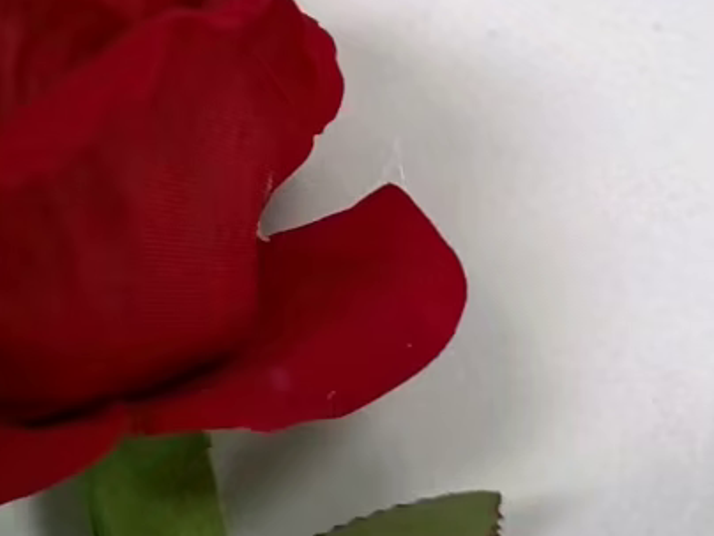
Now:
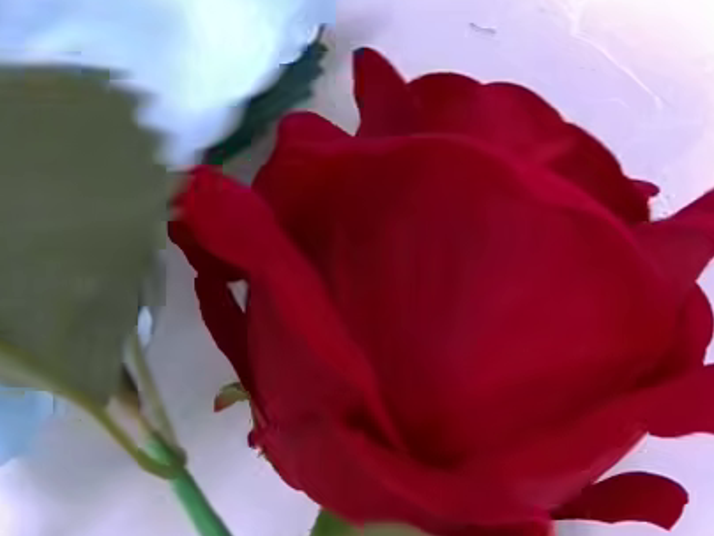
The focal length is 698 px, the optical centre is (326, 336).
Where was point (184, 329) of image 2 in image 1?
out of view
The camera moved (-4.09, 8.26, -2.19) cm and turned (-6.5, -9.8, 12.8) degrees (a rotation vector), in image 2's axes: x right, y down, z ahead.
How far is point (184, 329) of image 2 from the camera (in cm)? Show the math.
Match in image 1: out of view, so can't triangulate
Estimated depth ≈ 15.2 cm
